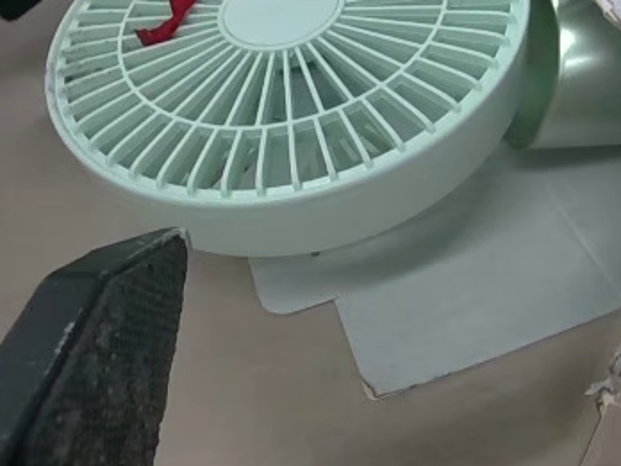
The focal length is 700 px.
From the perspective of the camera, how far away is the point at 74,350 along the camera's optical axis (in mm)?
68

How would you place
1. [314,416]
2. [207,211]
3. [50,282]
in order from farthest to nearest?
[314,416] > [207,211] > [50,282]

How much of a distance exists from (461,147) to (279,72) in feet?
0.175

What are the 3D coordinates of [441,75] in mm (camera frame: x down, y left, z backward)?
(-39, -32, -171)

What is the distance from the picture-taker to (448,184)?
17.4 cm

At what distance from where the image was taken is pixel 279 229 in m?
0.169

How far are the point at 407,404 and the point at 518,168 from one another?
0.093 m

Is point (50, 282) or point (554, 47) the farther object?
point (554, 47)

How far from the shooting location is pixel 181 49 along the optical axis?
20.4cm

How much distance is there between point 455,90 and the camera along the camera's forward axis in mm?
170

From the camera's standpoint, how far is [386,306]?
219mm

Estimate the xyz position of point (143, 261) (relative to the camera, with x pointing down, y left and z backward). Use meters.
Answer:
(0.003, 0.020, -0.086)

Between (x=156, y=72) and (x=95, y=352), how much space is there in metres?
0.141

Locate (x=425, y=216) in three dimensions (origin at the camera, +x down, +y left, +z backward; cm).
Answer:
(-0.5, -3.9, -23.5)

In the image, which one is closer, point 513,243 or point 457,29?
point 457,29

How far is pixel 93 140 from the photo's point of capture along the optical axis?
187 mm

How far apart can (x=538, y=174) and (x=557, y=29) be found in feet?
0.210

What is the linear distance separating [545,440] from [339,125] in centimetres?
10.0

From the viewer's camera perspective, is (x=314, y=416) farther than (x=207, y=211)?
Yes

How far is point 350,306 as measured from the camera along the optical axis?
221 millimetres

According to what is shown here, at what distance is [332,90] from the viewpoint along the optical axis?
17.9cm

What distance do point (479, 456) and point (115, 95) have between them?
0.455 ft

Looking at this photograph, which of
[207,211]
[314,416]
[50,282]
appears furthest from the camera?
[314,416]
